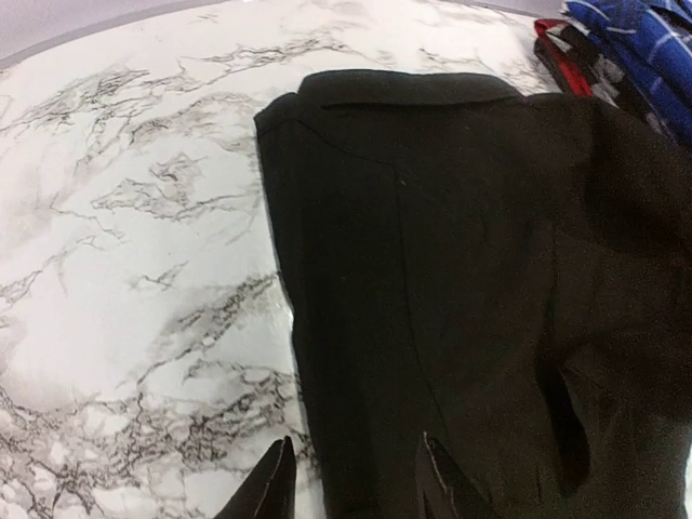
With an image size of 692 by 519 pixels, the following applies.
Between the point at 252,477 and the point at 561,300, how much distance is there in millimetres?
219

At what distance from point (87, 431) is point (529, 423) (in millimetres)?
258

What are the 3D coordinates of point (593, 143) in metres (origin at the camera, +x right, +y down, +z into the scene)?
(0.167, -0.086, 0.206)

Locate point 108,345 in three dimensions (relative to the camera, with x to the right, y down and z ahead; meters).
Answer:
(-0.130, 0.042, 0.162)

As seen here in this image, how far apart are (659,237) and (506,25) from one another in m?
0.243

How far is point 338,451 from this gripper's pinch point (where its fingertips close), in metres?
0.088

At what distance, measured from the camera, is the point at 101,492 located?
0.464 feet

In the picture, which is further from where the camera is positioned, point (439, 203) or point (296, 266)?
point (439, 203)

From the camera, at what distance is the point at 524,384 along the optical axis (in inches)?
7.83

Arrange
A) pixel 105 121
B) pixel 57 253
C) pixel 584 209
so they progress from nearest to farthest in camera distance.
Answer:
pixel 57 253, pixel 105 121, pixel 584 209

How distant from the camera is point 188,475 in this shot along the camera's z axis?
0.156 metres

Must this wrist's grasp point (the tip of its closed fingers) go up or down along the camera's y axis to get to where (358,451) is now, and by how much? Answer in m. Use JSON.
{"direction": "down", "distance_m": 0.042}

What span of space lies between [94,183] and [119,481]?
0.172 metres

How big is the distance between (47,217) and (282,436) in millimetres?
190

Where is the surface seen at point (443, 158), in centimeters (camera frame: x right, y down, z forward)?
(5.5, -6.6, 21.0)

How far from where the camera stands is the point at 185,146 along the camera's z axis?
19.4 cm

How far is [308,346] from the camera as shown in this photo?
0.587 feet

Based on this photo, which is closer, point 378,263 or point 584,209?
point 378,263

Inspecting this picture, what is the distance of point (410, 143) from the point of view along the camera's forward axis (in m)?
0.208

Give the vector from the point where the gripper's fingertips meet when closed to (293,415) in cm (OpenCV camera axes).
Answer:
(-3.1, 2.3, 8.2)

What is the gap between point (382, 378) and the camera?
183mm

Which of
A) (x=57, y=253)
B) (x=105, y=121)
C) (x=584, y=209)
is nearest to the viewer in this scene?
(x=57, y=253)

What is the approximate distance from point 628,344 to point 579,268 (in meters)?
0.077

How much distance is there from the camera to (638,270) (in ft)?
0.739

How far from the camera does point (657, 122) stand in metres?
0.188

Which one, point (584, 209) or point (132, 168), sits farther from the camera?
point (584, 209)

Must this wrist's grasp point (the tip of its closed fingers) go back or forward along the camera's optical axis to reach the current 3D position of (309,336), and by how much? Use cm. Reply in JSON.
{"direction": "forward", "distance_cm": 8.7}
